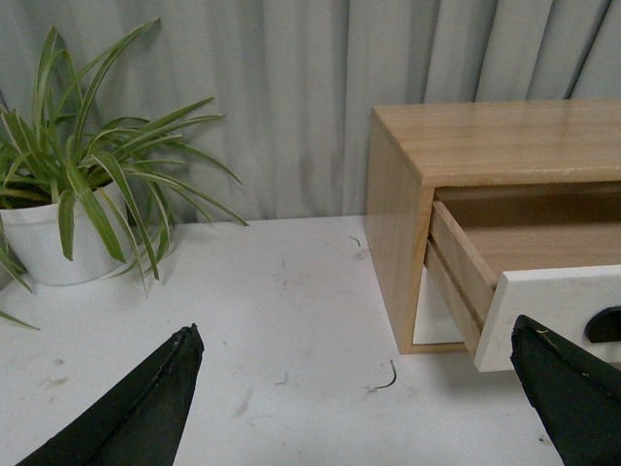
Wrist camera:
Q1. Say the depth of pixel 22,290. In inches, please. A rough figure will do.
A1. 21 in

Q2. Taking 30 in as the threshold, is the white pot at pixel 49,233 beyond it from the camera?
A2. no

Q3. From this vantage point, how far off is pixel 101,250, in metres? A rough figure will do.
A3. 0.53 m

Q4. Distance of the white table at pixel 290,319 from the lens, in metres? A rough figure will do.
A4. 0.47 m

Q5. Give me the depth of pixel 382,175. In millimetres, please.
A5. 467 mm

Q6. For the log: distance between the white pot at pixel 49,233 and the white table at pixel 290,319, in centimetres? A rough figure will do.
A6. 32 cm

